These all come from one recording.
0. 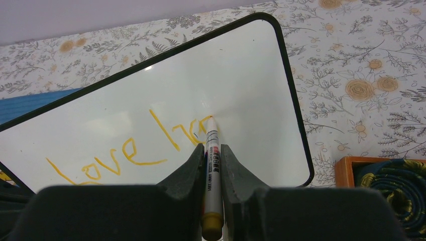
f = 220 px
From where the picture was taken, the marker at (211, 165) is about 11.8 cm away.
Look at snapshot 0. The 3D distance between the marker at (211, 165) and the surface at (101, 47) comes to 51.5 cm.
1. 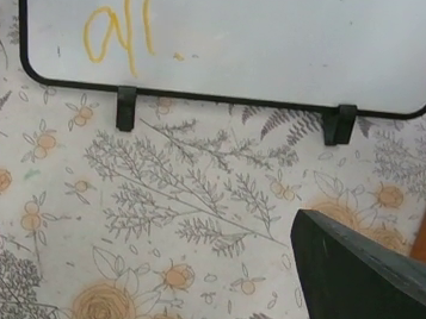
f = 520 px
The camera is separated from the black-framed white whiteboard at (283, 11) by 34.5 cm.
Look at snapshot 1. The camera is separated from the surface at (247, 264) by 35.5 cm.
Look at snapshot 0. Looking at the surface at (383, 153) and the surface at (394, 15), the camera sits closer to the surface at (383, 153).
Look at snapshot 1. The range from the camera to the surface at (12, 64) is 37.7 cm.
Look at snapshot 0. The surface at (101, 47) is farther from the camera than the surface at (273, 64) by 31.1 cm.
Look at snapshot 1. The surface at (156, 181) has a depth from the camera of 36.5 cm.
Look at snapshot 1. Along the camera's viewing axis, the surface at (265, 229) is 36.9 cm out.
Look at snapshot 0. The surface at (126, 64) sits 46.8 cm from the camera.
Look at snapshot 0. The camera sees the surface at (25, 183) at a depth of 22.3 cm.
